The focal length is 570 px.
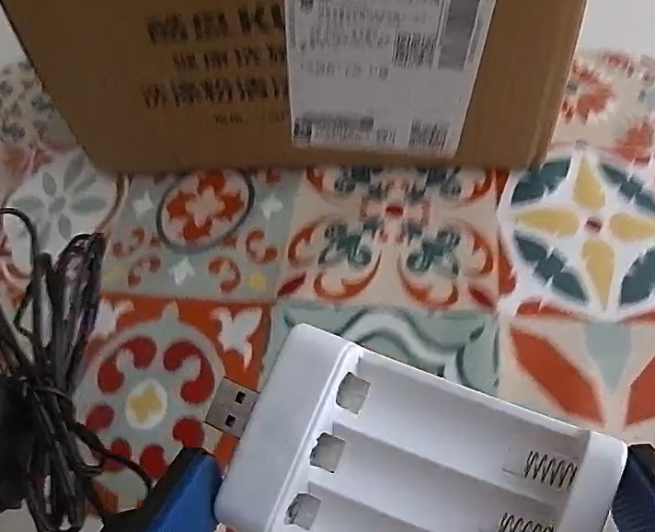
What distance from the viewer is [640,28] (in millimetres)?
320

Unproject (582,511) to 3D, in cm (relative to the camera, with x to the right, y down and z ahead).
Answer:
(4.7, 4.7, 9.2)

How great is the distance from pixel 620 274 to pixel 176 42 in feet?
0.69

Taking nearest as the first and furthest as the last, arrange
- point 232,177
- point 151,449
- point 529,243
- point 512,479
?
point 512,479 → point 151,449 → point 529,243 → point 232,177

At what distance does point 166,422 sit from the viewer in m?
0.21

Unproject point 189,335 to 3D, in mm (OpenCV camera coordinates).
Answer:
(-59, 29, 235)

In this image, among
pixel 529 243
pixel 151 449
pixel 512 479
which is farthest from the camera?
pixel 529 243

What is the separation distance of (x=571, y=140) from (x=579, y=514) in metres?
0.22

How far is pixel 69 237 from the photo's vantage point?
276 mm

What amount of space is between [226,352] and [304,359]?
121 mm

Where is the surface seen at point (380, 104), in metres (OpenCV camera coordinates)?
(0.021, -0.068, 0.231)

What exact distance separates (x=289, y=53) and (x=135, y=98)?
3.01 inches

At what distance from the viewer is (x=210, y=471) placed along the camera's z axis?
10.9 centimetres

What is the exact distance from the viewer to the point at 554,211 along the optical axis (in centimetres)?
24.5

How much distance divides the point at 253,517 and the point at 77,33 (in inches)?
7.84

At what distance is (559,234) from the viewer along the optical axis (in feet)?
0.78

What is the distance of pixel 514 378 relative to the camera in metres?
0.20

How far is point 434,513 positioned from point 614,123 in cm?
25.0

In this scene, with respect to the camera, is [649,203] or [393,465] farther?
[649,203]

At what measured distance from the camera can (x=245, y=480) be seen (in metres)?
0.11

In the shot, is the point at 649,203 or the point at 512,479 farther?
the point at 649,203

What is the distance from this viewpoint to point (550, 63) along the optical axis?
0.652 ft

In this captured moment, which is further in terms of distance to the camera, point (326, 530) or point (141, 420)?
point (141, 420)
